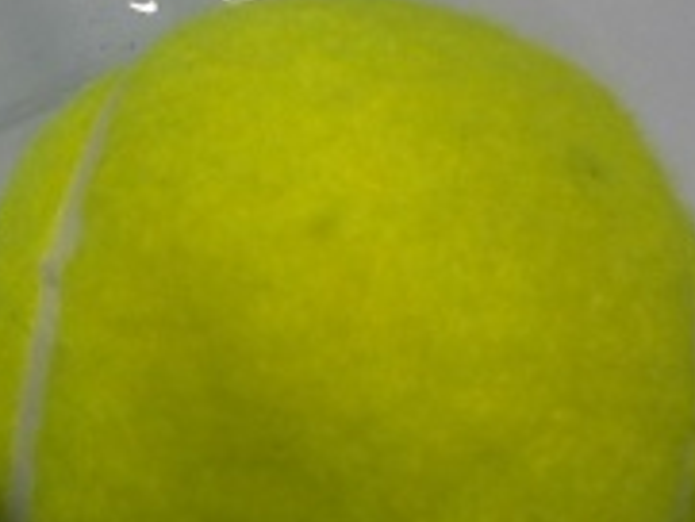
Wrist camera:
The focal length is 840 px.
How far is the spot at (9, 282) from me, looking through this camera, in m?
about 0.060 m
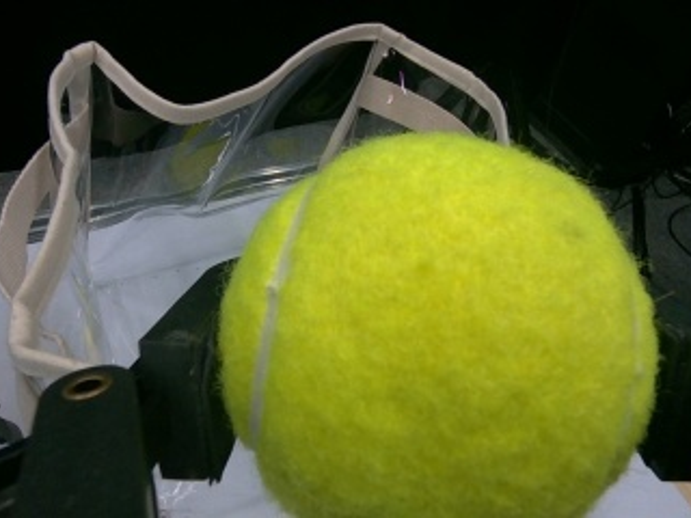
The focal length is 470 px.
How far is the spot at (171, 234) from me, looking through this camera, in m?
about 0.414 m
